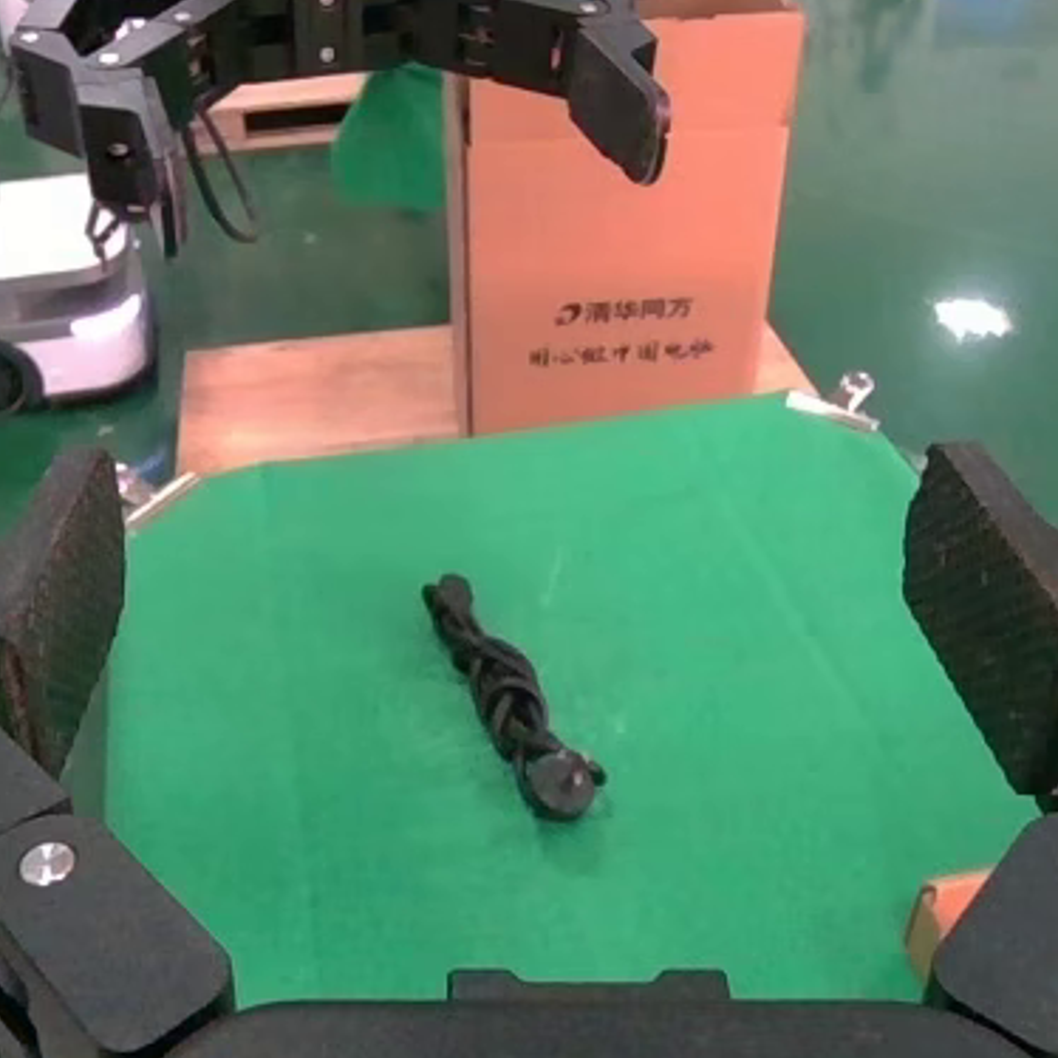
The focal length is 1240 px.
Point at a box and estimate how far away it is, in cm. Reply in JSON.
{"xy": [615, 270], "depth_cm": 158.0}
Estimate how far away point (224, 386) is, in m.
2.248
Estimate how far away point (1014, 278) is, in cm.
258.4
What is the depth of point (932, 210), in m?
2.860
